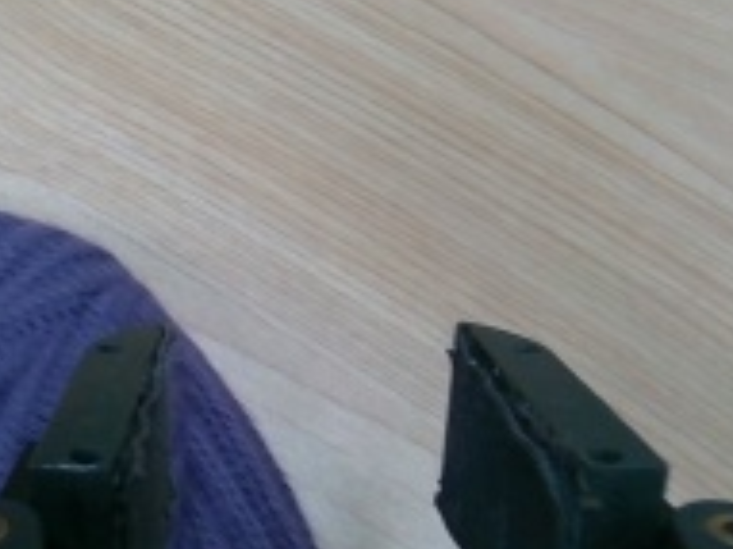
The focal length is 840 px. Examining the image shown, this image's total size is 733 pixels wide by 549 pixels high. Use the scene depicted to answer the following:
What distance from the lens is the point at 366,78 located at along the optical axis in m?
0.19

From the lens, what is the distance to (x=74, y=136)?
0.563 ft

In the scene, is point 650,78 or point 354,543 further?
point 650,78

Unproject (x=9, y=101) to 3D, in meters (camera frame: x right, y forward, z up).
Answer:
(-0.077, 0.173, 0.037)

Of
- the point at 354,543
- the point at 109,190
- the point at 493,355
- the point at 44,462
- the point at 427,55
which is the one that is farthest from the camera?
the point at 427,55

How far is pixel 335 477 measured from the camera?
0.15 m

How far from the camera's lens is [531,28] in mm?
198

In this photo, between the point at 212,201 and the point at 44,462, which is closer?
the point at 44,462

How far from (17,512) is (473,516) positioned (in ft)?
0.17

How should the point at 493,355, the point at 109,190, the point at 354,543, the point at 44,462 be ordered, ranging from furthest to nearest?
the point at 109,190
the point at 354,543
the point at 493,355
the point at 44,462

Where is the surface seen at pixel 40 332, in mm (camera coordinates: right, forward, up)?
(-58, 141, -10)

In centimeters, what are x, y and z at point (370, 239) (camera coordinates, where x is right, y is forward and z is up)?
(0.0, 17.1, 0.7)

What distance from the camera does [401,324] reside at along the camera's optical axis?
0.16 m

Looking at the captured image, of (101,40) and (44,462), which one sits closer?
(44,462)

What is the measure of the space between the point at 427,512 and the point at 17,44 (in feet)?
0.43

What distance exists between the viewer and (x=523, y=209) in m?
0.18

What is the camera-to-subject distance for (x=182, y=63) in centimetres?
18.3

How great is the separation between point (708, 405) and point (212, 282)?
3.80 inches

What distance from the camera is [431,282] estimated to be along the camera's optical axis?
16.9 cm

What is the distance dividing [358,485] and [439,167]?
0.227 feet

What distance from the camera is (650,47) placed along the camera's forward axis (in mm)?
200

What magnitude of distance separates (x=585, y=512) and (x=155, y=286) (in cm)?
10.7

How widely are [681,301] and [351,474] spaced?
7.5 cm
